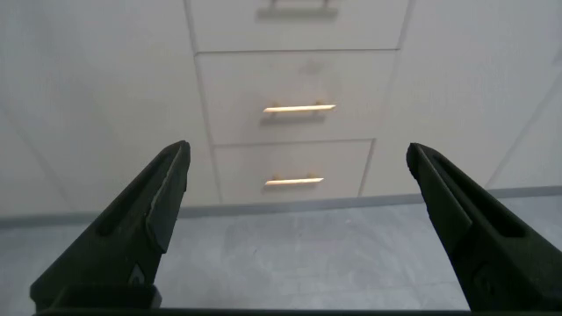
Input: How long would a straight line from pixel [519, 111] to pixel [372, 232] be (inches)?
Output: Estimated: 20.4 inches.
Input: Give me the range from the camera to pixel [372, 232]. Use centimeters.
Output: It's 91.9 centimeters away.
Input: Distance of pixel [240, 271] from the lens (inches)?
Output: 32.4 inches.
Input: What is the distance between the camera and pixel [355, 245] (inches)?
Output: The depth is 34.8 inches.
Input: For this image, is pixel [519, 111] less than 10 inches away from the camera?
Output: No
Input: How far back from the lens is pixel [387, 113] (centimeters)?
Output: 68.8 centimeters from the camera.
